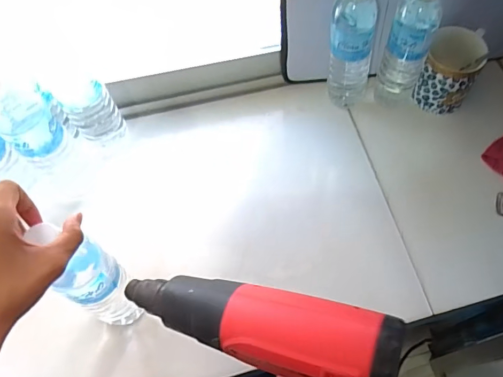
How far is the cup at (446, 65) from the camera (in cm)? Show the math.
Opposite edges: (467, 28), (435, 114)
Actual size ~ 14.1 cm
Apparent size = sqrt((467 - 435)**2 + (114 - 28)**2) = 92 px
Focal length ~ 420 px
Depth = focal length * actual size / apparent size = 420 * 14.1 / 92 = 64.4 cm
